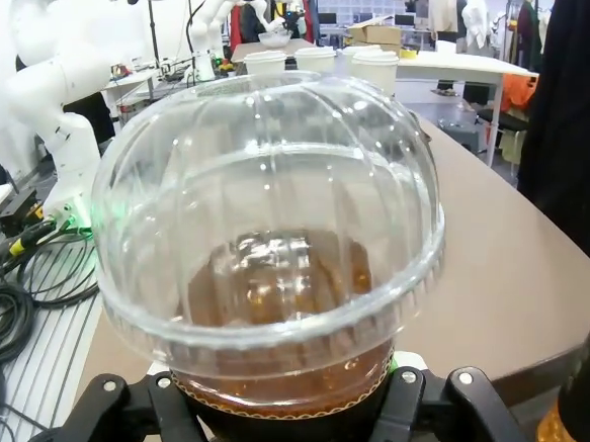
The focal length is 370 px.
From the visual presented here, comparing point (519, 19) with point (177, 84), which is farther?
point (519, 19)

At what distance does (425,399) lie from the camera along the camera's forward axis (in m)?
0.090

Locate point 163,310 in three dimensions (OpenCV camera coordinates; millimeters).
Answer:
(-31, 21, 80)

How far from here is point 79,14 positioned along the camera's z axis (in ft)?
6.577

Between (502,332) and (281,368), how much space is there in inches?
12.03

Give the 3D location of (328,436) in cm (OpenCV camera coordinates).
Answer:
(0.9, 6.0, 9.0)

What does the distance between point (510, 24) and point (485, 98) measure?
1482mm

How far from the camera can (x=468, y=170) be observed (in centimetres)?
58.7

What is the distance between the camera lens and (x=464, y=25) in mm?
4177

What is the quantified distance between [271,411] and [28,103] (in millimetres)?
746

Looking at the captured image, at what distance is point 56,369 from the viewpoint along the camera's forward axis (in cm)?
43.7

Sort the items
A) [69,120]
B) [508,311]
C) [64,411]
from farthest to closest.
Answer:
[69,120] > [64,411] > [508,311]

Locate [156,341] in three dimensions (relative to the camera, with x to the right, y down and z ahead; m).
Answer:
(-0.032, 0.028, 0.077)

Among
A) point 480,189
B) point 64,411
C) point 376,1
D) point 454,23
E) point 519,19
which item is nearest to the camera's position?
point 64,411

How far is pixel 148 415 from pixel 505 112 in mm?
3185

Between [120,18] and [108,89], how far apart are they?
21.68 inches

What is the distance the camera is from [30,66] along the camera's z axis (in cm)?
56.0

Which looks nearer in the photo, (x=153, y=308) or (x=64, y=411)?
(x=153, y=308)

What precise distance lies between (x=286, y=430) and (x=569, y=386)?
192mm

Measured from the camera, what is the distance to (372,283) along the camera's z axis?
0.082 m

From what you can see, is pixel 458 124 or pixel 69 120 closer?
pixel 69 120

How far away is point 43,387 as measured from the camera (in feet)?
1.324

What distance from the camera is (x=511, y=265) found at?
0.374 m
